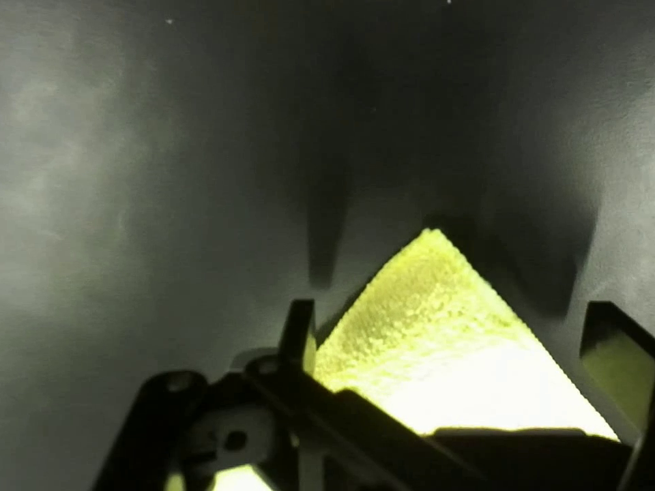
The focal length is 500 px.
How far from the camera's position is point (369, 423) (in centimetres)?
8.8

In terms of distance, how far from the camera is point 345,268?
17.1cm

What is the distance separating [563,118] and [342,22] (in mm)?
70

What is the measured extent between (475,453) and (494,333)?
8.1cm

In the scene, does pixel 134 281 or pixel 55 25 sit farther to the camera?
pixel 134 281

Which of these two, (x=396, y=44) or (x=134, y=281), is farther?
(x=134, y=281)

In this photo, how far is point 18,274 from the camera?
0.19 meters

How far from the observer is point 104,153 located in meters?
0.17

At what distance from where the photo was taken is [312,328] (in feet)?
0.46

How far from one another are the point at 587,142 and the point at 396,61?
0.06 meters

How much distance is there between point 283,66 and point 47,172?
0.287 ft

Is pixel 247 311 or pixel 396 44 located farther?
pixel 247 311

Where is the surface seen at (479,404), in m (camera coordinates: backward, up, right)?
(-0.172, -0.056, 0.053)

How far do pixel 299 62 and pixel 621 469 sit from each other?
0.13m

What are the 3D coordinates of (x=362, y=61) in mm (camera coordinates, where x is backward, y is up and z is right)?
(-146, 54, 10)

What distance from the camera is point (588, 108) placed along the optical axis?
0.468ft

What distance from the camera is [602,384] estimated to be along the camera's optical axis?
0.14 meters

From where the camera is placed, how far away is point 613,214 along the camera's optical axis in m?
0.15

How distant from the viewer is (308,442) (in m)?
0.09

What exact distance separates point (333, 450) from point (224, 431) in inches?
1.43

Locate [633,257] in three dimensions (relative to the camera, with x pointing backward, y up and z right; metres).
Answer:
(-0.157, -0.004, 0.099)
